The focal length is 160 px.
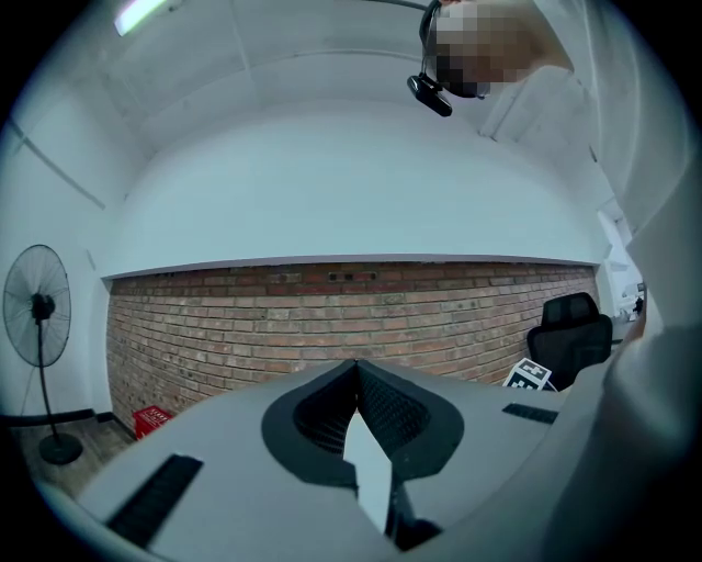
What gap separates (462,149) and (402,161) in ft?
2.070

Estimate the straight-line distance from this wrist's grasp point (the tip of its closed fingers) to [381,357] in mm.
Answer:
643

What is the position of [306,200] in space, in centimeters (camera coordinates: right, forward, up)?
(-21.4, 71.9, 37.5)

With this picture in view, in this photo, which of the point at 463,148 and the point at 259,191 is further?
the point at 463,148

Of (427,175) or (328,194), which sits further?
(427,175)

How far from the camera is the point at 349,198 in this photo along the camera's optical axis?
728 millimetres

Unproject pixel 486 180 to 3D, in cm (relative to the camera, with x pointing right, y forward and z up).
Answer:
(91.7, 84.4, 68.0)

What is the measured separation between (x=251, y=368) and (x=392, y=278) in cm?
78.8

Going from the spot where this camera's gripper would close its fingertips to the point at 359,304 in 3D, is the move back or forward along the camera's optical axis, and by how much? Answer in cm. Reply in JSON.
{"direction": "forward", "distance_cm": 63.0}

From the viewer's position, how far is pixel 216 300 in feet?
2.374

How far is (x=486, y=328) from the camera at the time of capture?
2.333 ft

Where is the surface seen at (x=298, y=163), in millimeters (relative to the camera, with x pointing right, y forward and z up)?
(-297, 789, 654)

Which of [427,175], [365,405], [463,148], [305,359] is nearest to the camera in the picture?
[365,405]

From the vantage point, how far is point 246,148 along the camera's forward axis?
0.836 m

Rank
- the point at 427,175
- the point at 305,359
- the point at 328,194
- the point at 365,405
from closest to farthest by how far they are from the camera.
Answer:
1. the point at 365,405
2. the point at 305,359
3. the point at 328,194
4. the point at 427,175

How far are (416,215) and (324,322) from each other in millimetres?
647

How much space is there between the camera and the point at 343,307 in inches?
28.90

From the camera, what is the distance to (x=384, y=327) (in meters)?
0.713

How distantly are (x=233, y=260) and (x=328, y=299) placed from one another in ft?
1.529

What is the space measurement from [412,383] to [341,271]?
0.719 meters

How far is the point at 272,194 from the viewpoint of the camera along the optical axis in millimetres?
725

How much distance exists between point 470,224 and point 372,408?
3.104ft

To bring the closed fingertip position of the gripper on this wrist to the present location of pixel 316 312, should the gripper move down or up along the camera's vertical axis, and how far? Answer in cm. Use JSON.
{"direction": "down", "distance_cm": 9.2}

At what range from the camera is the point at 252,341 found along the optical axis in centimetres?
67.8

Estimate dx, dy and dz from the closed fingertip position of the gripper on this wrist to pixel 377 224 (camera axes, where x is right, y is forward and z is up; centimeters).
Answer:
(10.4, 58.4, 29.5)

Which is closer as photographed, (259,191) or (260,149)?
(259,191)

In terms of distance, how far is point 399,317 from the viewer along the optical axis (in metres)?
0.726
